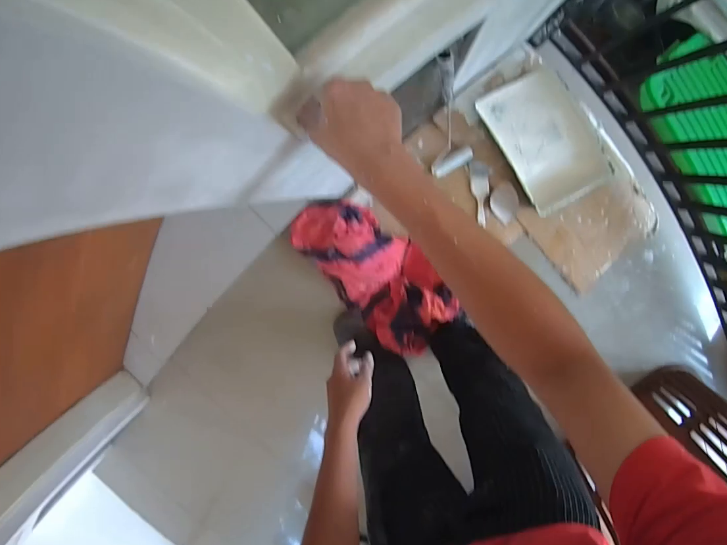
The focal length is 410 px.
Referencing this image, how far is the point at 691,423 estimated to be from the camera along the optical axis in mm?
825

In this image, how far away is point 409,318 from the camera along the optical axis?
1.089m

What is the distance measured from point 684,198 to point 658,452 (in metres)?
1.196

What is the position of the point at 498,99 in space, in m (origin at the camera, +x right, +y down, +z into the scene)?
(0.357, -0.475, 0.982)

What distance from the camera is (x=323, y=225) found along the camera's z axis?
3.546ft

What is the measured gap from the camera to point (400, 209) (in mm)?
320

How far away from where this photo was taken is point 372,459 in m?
0.695

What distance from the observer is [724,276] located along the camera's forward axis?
3.464ft

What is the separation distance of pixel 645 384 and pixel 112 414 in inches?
72.02

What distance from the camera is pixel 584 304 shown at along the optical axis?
1119 mm

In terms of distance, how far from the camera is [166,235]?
1110 mm

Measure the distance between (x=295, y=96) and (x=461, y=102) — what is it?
752 millimetres

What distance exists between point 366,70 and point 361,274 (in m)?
0.720

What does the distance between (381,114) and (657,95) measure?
1.082 m

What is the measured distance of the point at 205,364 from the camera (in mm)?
1231

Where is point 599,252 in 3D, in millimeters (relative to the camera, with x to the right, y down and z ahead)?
(696, -79, 1057)

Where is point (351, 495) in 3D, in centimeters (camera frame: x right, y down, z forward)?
(-1.4, 26.2, 42.6)
